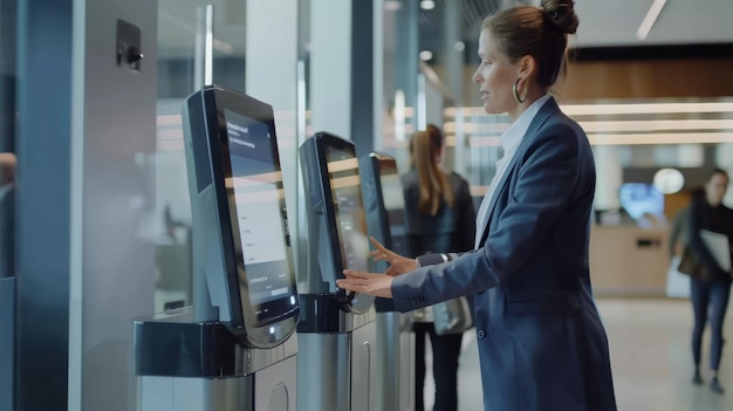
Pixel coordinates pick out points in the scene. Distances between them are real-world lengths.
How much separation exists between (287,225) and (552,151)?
25.3 inches

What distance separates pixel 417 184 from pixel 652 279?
9244 millimetres

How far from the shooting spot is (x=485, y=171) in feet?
36.1

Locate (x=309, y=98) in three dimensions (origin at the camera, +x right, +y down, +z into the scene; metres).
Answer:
(-0.31, -0.58, 4.90)

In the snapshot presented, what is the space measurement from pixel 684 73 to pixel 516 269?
11.3 metres

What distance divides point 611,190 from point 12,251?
40.5ft

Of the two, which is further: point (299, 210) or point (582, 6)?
point (582, 6)

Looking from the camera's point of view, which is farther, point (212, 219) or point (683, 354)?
point (683, 354)

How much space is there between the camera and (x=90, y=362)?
2150 millimetres

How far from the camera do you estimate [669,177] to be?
12.9 metres

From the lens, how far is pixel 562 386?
199 centimetres

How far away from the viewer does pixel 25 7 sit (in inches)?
81.4

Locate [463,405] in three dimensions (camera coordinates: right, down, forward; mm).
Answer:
(629, 1304, 5816)

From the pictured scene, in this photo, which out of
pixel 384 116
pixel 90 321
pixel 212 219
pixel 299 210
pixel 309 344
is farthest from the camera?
pixel 384 116

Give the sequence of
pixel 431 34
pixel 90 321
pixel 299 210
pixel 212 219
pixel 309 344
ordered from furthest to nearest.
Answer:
pixel 431 34 → pixel 299 210 → pixel 309 344 → pixel 90 321 → pixel 212 219

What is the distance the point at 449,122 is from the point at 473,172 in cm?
109

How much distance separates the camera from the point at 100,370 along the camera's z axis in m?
2.19

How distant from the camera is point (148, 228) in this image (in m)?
2.41

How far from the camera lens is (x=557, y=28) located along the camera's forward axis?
84.0 inches

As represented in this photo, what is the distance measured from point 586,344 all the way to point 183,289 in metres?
1.43

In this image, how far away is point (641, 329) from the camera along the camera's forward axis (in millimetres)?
10352

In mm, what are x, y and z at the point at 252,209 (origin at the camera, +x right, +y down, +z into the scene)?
(-244, 7, 1907)

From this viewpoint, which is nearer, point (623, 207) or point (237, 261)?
point (237, 261)
